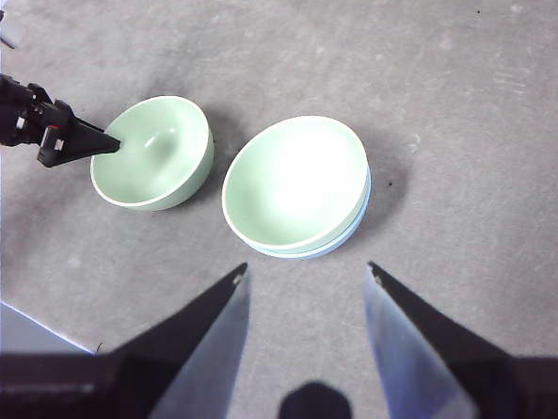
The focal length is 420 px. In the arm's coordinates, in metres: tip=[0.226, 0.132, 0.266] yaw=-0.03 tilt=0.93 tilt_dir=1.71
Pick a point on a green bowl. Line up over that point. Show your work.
Green bowl: at (162, 162)
Going straight down, the gripper lands at: (371, 381)
Offset right in the image: about -0.229 m
Offset up in the image: about 0.240 m
Image right, in the arm's axes = (cos(yaw), sin(yaw)) = (cos(-0.03), sin(-0.03)) = (1.000, -0.030)
Image up, in the arm's axes = (-sin(yaw), cos(yaw)) = (0.030, 1.000)
Move = offset right * image right + offset up * image up = -0.229 * (1.000, -0.030) + 0.240 * (0.030, 1.000) = (-0.222, 0.247) m
Target = tip + move = (0.226, 0.132) + (-0.222, 0.247) = (0.004, 0.379) m
Distance to move = sqrt((-0.222)^2 + 0.247^2) = 0.332 m
Already lined up (within 0.02 m)? 0.332 >= 0.02, so no
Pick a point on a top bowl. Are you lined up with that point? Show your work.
Top bowl: at (295, 183)
Going straight down, the gripper lands at: (371, 381)
Offset right in the image: about -0.064 m
Offset up in the image: about 0.184 m
Image right, in the arm's axes = (cos(yaw), sin(yaw)) = (cos(-0.03), sin(-0.03)) = (1.000, -0.030)
Image up, in the arm's axes = (-sin(yaw), cos(yaw)) = (0.030, 1.000)
Move = offset right * image right + offset up * image up = -0.064 * (1.000, -0.030) + 0.184 * (0.030, 1.000) = (-0.058, 0.186) m
Target = tip + move = (0.226, 0.132) + (-0.058, 0.186) = (0.168, 0.318) m
Distance to move = sqrt((-0.058)^2 + 0.186^2) = 0.195 m
Lined up (within 0.02 m)? 0.195 >= 0.02, so no
